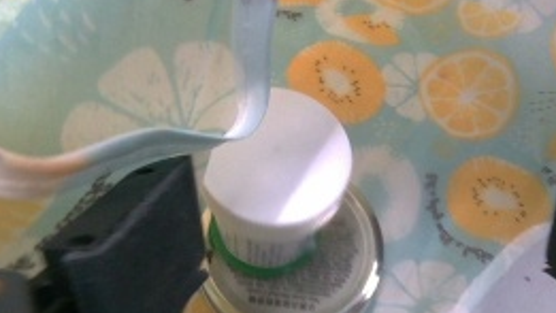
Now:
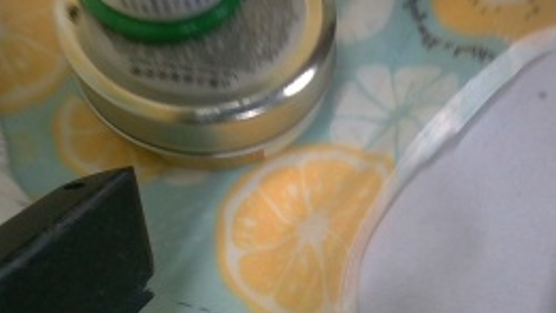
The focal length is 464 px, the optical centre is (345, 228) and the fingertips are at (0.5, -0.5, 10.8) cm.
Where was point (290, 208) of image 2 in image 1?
out of view
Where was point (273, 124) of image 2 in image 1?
out of view
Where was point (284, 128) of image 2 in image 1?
out of view
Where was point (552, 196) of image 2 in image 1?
out of view
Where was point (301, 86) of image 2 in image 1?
[360, 301]
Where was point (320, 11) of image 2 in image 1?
[373, 242]
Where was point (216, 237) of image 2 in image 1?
out of view
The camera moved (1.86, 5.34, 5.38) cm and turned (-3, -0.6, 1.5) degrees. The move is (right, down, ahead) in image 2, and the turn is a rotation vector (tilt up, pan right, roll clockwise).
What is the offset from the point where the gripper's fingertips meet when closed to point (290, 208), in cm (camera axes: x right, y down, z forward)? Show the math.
Same point in image 1: out of view, so can't triangulate
Depth: about 12.5 cm
Right of the camera = (x - centre x) * depth / focal length = (290 - 345) * 12.5 / 464 = -1.5 cm
Down from the camera = (y - centre y) * depth / focal length = (208 - 228) * 12.5 / 464 = -0.5 cm
From the fingertips = (right, down, depth) - fingertips = (-1.5, -0.5, 12.5) - (0.5, -0.5, 10.8) = (-2.0, 0.0, 1.7) cm
Between the fingers? no
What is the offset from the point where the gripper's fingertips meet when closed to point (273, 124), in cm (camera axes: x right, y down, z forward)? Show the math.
Same point in image 1: out of view, so can't triangulate
Depth: about 11.9 cm
Right of the camera = (x - centre x) * depth / focal length = (273 - 345) * 11.9 / 464 = -1.8 cm
Down from the camera = (y - centre y) * depth / focal length = (124 - 228) * 11.9 / 464 = -2.7 cm
From the fingertips = (right, down, depth) - fingertips = (-1.8, -2.7, 11.9) - (0.5, -0.5, 10.8) = (-2.3, -2.2, 1.1) cm
Between the fingers? no
